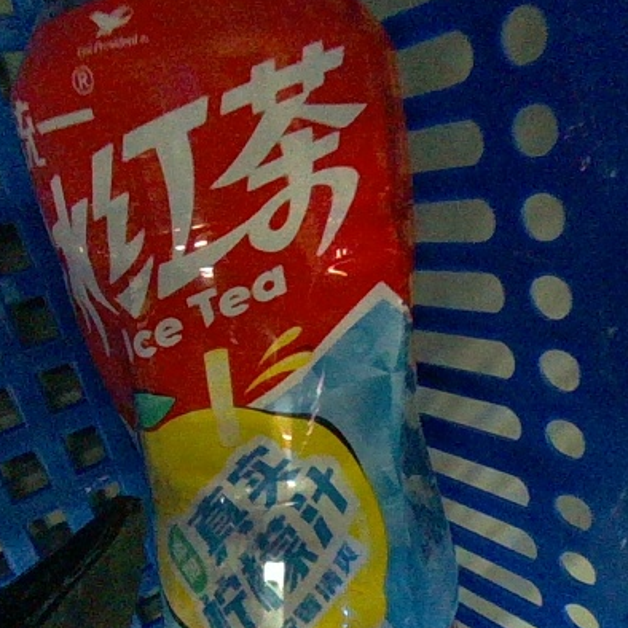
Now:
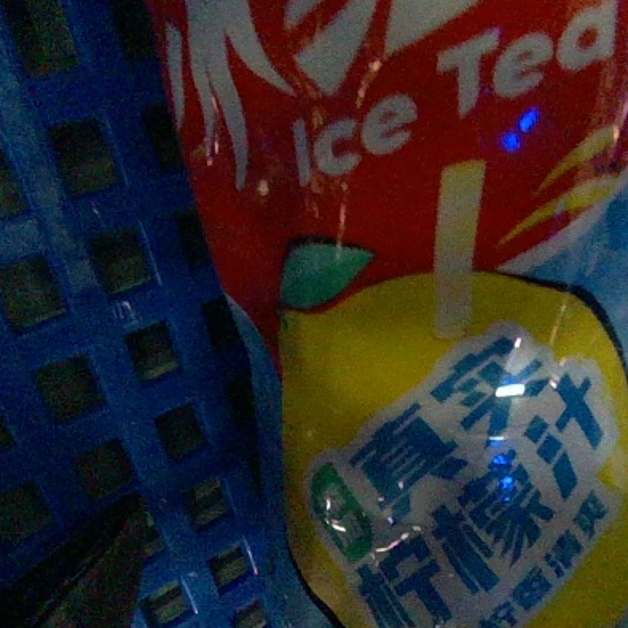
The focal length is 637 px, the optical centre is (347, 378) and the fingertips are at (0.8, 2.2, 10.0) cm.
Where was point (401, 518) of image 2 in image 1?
[222, 561]
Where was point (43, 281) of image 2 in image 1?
[7, 402]
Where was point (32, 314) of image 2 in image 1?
out of view
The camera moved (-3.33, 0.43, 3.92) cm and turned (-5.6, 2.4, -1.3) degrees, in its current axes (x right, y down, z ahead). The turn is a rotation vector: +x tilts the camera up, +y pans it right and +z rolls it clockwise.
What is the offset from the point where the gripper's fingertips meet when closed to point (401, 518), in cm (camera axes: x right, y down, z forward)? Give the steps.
Match in image 1: (222, 561)
Lens distortion: small
Without the rotation = (222, 561) rotated by (5.6, -2.4, 1.3) degrees = (194, 493)
Parallax in x = 194 − 401 = -207 px
Pixels from centre = 194 − 347 = -153 px
Depth = (focal length × move right − pixels from centre × move ahead) ÷ parallax = (637 × (-3.33) − (-153) × 3.92) ÷ (-207) = (-2121.21 − (-599.76)) ÷ (-207) = -1521.45 ÷ (-207) = 7.4 cm
Right of the camera = (x − centre x) × depth ÷ focal length = (401 − 347) × 7.4 ÷ 637 = 0.6 cm
Down from the camera = (y − centre y) × depth ÷ focal length = (518 − 378) × 7.4 ÷ 637 = 1.6 cm
Offset = (right, down, depth) − fingertips = (0.6, 1.6, 7.4) − (0.8, 2.2, 10.0) = (-0.2, -0.6, -2.6) cm
Is that point where the fingertips would close? no
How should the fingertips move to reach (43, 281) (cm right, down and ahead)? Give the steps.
Match in image 1: (7, 402)
Lens distortion: small
Without the rotation = (7, 402) rotated by (5.6, -2.4, 1.3) degrees = (-28, 331)
Parallax in x = -28 − 43 = -71 px
Pixels from centre = -28 − 347 = -375 px
Depth = (focal length × move right − pixels from centre × move ahead) ÷ parallax = (637 × (-3.33) − (-375) × 3.92) ÷ (-71) = (-2121.21 − (-1470)) ÷ (-71) = -651.21 ÷ (-71) = 9.2 cm
Right of the camera = (x − centre x) × depth ÷ focal length = (43 − 347) × 9.2 ÷ 637 = -4.4 cm
Down from the camera = (y − centre y) × depth ÷ focal length = (281 − 378) × 9.2 ÷ 637 = -1.4 cm
Offset = (right, down, depth) − fingertips = (-4.4, -1.4, 9.2) − (0.8, 2.2, 10.0) = (-5.2, -3.6, -0.8) cm
Is that point where the fingertips would close? no
